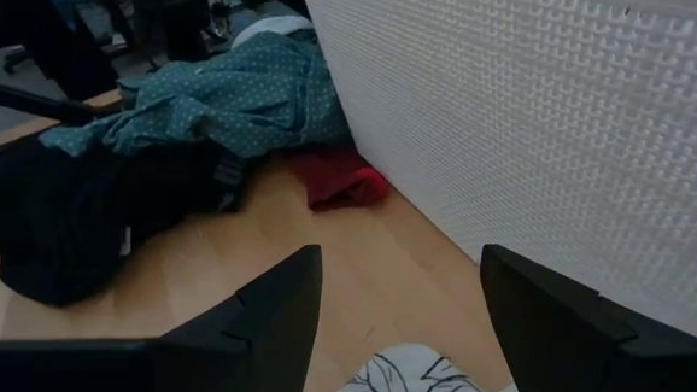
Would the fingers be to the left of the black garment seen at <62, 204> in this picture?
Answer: nope
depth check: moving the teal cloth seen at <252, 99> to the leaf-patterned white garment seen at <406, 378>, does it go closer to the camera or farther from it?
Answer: closer
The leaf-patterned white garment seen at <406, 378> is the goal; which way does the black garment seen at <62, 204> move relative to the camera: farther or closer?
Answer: closer
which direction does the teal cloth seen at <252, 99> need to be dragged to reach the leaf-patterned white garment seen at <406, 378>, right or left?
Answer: right
